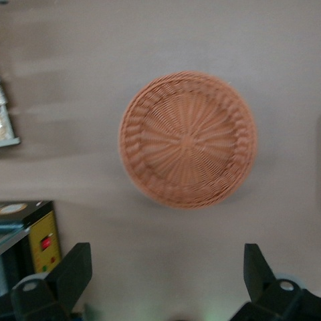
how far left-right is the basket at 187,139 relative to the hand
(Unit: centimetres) right by 1cm
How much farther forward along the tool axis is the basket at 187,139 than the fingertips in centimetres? 44cm
